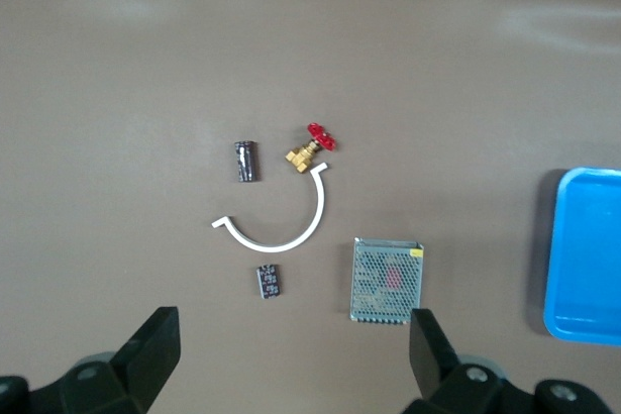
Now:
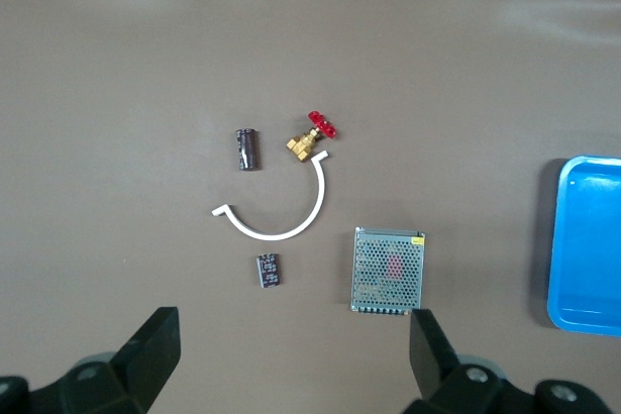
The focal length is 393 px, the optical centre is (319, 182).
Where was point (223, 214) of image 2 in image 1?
[223, 226]
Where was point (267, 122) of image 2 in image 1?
[266, 133]
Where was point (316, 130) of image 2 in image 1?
[315, 143]
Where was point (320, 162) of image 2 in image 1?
[319, 173]
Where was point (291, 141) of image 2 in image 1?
[290, 153]
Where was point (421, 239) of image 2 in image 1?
[420, 251]
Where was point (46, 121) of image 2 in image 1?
[44, 132]
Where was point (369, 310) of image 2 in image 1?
[368, 320]
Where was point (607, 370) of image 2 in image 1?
[601, 376]
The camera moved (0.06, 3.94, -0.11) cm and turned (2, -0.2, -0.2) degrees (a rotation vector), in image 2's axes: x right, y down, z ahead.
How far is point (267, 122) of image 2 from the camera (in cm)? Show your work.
Match in image 1: (266, 133)
Lens distortion: small
Without the rotation = (266, 133) rotated by (-2, 0.2, 0.2) degrees = (268, 147)
Disparity in y = 147 - 122 = 25 px
Pixels from centre = 147 - 182 = -35 px
Depth = (focal length * move down - pixels from centre * move ahead) / disparity = (393 * 3.94 - (-35) * (-0.11)) / 25 = (1548.42 - 3.85) / 25 = 1544.57 / 25 = 61.8 cm
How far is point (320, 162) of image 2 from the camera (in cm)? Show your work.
Match in image 1: (319, 173)
Lens distortion: small
Without the rotation = (319, 173) rotated by (-2, 0.2, 0.2) degrees = (320, 187)
Disparity in y = 187 - 162 = 25 px
Pixels from centre = 187 - 182 = 5 px
Depth = (focal length * move down - pixels from centre * move ahead) / disparity = (393 * 3.94 - 5 * (-0.11)) / 25 = (1548.42 - (-0.55)) / 25 = 1548.97 / 25 = 62.0 cm
